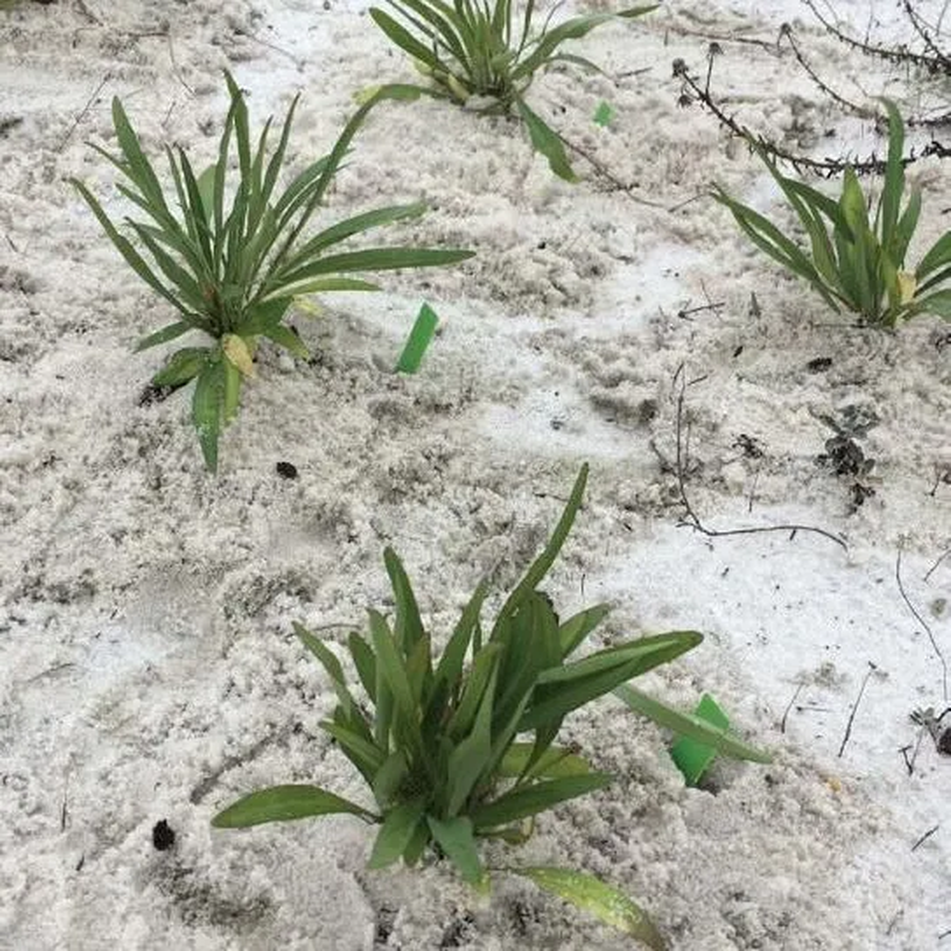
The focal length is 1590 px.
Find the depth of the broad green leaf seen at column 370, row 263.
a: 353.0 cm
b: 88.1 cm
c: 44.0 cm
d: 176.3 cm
b
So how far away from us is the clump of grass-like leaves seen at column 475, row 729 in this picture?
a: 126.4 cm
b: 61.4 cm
b
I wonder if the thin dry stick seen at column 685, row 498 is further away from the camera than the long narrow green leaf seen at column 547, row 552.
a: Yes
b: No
a
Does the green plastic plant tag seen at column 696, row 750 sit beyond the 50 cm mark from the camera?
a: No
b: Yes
b
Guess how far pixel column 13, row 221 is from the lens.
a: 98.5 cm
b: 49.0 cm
a
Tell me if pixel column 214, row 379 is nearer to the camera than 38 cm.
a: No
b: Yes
a
